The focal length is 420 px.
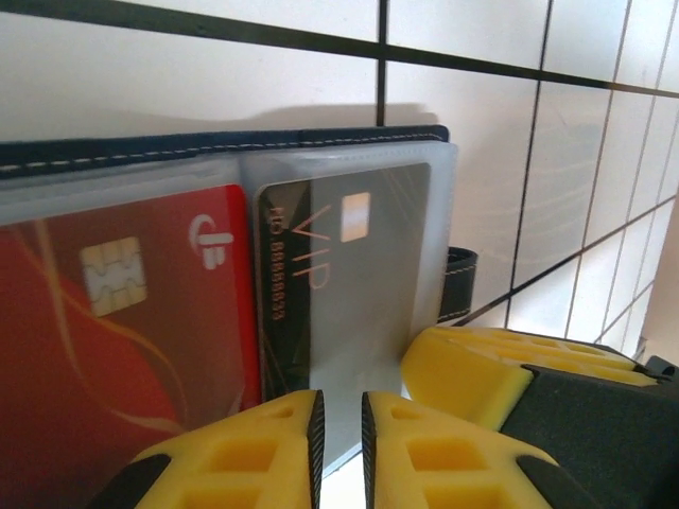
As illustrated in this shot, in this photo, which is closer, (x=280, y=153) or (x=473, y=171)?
(x=280, y=153)

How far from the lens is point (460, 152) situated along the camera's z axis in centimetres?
14.8

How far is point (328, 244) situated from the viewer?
3.64 inches

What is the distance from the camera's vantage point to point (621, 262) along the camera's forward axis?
35.3 cm

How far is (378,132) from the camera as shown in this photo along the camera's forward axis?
0.107m

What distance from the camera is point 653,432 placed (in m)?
0.090

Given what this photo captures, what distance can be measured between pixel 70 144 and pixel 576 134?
0.762ft

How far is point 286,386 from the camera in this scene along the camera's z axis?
0.097 m

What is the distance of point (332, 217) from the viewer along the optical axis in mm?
91

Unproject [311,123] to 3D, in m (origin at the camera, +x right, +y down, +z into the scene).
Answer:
(-0.006, -0.032, 0.101)

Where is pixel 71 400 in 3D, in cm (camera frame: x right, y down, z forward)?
(-4.1, 2.2, 6.4)

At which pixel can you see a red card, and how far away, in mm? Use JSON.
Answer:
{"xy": [106, 351], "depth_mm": 66}

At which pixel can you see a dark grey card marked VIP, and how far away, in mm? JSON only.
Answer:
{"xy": [291, 285], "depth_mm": 89}

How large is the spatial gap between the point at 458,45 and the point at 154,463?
0.454 feet

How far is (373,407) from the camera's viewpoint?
0.081 m

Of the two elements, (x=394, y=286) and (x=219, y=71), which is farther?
(x=394, y=286)

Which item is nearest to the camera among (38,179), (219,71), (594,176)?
(38,179)

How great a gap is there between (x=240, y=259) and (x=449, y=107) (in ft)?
0.309

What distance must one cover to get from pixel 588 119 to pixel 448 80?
13.6cm
